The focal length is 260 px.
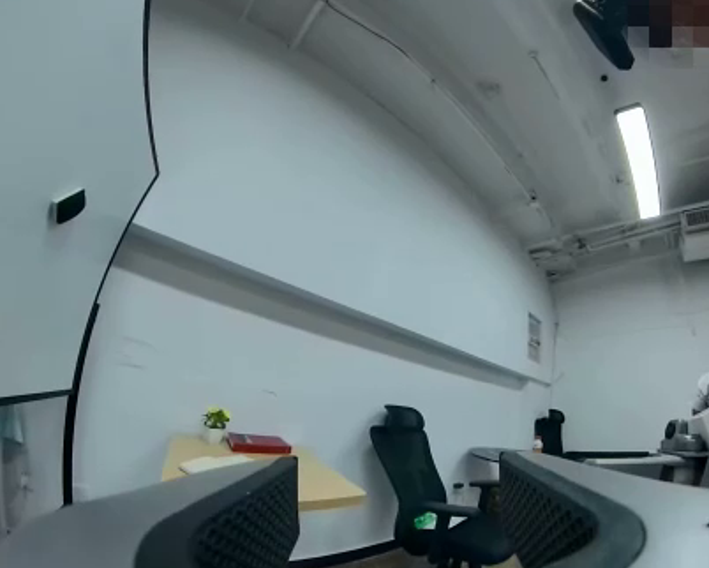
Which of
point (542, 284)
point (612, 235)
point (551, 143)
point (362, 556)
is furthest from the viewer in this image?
point (542, 284)

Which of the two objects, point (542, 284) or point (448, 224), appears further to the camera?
point (542, 284)

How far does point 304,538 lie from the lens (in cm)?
102.8

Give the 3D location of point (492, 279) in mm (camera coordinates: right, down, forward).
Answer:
(1283, -71, 2271)

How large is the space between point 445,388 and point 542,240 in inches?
91.81

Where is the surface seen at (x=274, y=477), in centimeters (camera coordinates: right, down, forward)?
(-2.7, 5.8, 6.9)

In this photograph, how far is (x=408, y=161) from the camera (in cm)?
200.9

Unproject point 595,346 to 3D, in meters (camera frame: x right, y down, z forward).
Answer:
(2.933, 0.684, 2.364)

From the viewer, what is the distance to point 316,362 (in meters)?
1.386

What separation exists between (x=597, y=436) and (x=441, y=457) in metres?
2.122

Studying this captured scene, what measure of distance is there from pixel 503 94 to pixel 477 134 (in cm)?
40.2

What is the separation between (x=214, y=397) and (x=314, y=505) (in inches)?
28.11

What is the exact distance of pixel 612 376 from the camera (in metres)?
2.032

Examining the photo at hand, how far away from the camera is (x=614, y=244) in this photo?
7.210ft

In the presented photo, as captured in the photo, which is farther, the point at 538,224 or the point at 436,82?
the point at 538,224

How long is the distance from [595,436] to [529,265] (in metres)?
2.253

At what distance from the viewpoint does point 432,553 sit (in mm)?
727

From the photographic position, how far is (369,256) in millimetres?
1563

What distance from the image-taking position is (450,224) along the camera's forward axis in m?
2.093

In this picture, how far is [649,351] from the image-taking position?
1.768m

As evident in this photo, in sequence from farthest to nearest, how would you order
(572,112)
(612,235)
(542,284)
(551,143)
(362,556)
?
(542,284) > (612,235) > (551,143) > (572,112) > (362,556)

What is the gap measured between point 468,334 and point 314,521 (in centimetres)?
162.1

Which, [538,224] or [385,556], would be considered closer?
[385,556]
